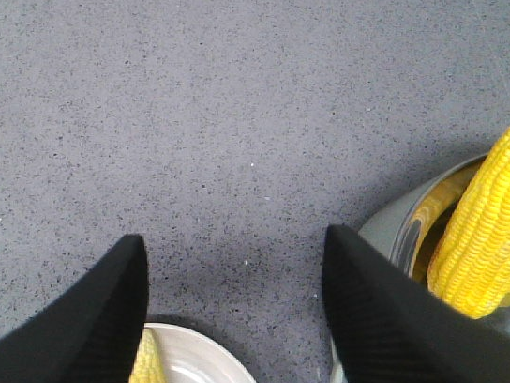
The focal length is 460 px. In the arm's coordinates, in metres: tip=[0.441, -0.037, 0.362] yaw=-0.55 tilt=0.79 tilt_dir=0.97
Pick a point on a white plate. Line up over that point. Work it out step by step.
White plate: at (197, 362)
Going straight down, the gripper lands at: (202, 319)
Error right in the picture ~ -0.003 m
Error up in the picture ~ -0.031 m
Picture right, in the arm's axes = (cos(yaw), sin(yaw)) = (cos(-0.55), sin(-0.55)) = (0.853, -0.523)
Picture up, in the arm's axes = (-sin(yaw), cos(yaw)) = (0.523, 0.853)
Move = error right * picture right + error up * picture up = -0.003 * (0.853, -0.523) + (-0.031) * (0.523, 0.853) = (-0.019, -0.025) m
Target = tip + move = (0.441, -0.037) + (-0.019, -0.025) = (0.422, -0.062) m
Distance to move = sqrt((-0.019)**2 + (-0.025)**2) = 0.031 m
Lined up to begin with (within 0.02 m)? 0.031 >= 0.02, so no
